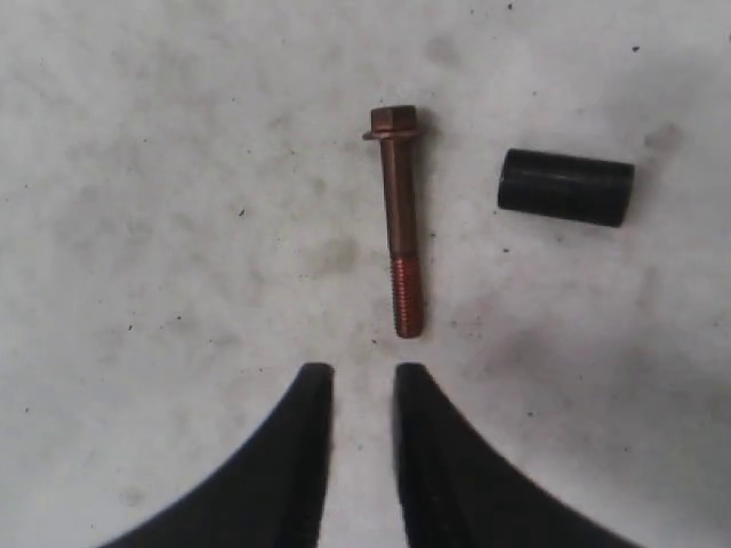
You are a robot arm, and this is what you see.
For a 0.03 m opening, is the sleeve narrow enough? (yes/no)
yes
Need depth of the loose bolt from the camera. Tell me briefly.
The loose bolt sits 0.174 m from the camera.
